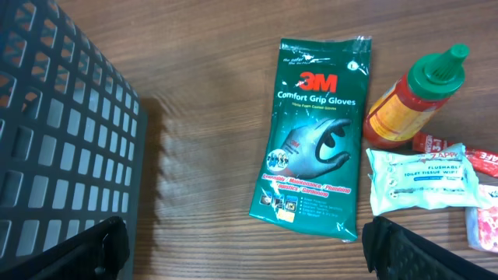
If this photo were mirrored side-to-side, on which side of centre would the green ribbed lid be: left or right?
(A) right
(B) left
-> (B)
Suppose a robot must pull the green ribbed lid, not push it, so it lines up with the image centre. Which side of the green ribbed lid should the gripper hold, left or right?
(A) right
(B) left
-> (B)
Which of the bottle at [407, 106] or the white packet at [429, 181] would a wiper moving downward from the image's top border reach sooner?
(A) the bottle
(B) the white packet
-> (A)
